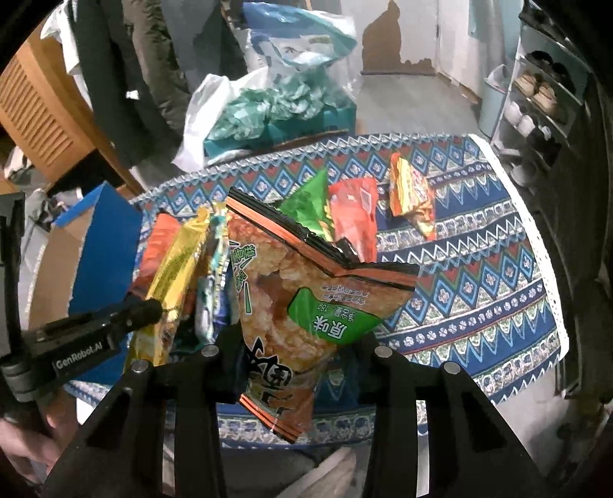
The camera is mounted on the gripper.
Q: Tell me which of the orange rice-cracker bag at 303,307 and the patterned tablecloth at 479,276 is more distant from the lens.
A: The patterned tablecloth
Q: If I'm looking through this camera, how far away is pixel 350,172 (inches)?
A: 13.1in
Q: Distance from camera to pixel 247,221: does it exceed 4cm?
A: Yes
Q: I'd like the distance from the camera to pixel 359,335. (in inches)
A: 3.1in
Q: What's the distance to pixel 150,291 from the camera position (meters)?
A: 0.187m
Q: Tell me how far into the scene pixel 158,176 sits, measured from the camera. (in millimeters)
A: 716mm
